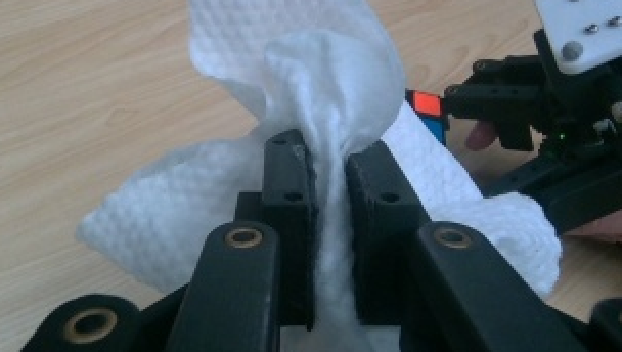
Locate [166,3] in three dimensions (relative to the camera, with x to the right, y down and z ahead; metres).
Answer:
(-0.114, -0.136, 0.336)

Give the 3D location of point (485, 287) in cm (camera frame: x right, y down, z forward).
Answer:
(2.3, 1.5, 6.1)

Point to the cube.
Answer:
(426, 105)

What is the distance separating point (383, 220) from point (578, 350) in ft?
0.110

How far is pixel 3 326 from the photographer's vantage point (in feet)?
0.641

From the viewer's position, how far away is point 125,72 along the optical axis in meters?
0.289

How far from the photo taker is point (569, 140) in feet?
0.681

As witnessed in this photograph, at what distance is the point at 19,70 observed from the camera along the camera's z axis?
274 millimetres

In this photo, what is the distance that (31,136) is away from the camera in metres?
0.250

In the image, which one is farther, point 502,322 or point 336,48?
point 336,48

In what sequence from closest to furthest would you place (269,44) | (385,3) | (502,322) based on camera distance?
(502,322) → (269,44) → (385,3)

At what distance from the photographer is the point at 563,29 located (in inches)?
7.22

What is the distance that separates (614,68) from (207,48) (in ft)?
0.561

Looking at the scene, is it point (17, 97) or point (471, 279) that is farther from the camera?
point (17, 97)

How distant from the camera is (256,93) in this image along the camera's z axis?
0.123 m

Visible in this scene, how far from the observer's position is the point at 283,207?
0.259ft

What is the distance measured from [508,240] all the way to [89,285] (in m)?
0.195

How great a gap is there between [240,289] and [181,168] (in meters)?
0.070

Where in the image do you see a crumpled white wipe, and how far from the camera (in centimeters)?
(287,41), 11.0 centimeters
